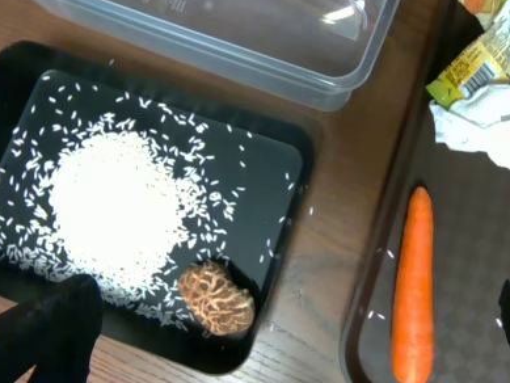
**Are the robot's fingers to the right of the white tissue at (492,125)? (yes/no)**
no

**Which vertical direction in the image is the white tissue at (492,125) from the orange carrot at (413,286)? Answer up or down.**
up

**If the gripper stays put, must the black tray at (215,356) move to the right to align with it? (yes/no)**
yes

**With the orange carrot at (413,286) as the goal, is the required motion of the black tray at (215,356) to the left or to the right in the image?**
right

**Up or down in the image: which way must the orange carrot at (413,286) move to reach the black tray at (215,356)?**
down

